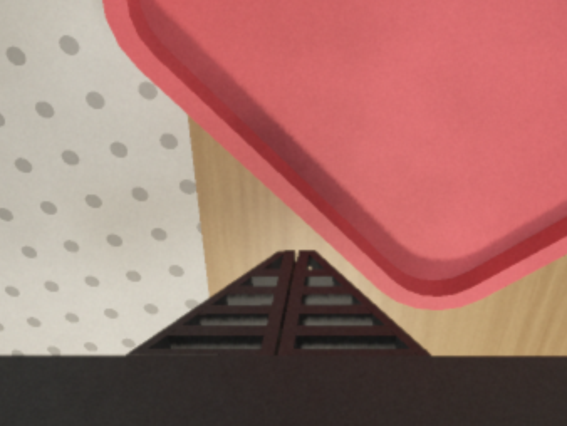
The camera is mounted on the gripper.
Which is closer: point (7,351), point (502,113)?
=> point (502,113)
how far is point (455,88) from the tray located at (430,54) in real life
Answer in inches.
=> 0.5
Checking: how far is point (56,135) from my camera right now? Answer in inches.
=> 7.5
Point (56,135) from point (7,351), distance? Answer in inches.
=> 5.0
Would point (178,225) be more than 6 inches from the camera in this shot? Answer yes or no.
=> Yes.
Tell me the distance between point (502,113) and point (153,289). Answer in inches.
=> 6.1
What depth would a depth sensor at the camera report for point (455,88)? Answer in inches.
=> 6.1
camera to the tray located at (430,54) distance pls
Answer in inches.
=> 6.0
